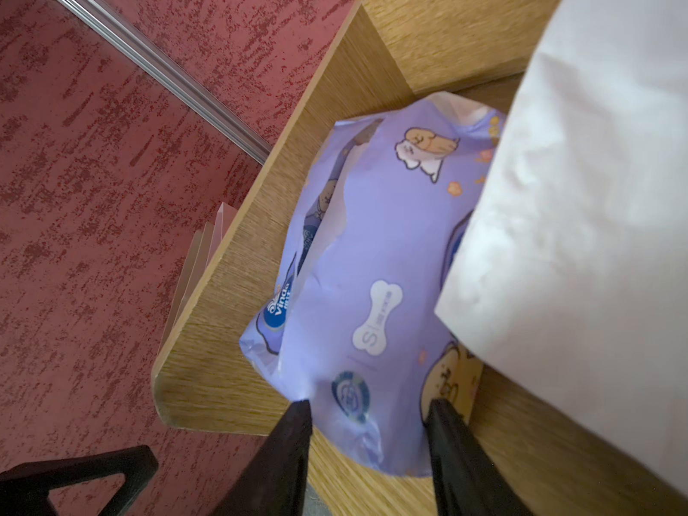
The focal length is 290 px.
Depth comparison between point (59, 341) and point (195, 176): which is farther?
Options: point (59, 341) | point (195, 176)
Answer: point (195, 176)
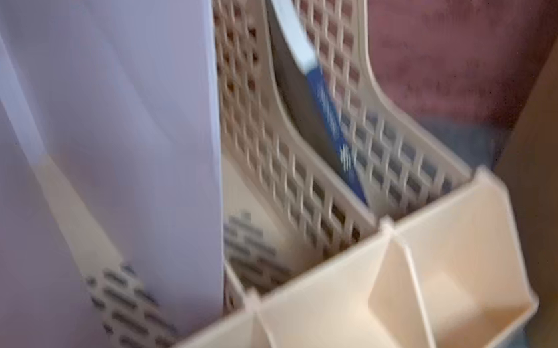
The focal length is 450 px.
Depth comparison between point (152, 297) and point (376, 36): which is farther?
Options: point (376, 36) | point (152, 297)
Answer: point (376, 36)
